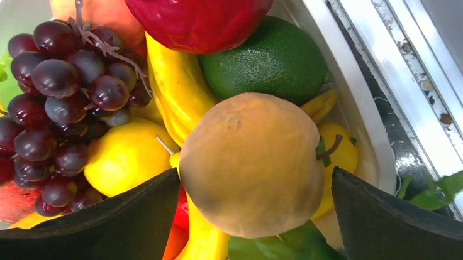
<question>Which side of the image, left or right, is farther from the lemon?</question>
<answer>right</answer>
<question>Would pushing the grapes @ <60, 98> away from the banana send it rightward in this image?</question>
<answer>no</answer>
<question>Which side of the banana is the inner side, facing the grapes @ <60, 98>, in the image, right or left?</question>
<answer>left</answer>
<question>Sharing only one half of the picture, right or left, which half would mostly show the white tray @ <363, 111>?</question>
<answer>right</answer>
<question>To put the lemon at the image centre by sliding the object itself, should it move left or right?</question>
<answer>right</answer>
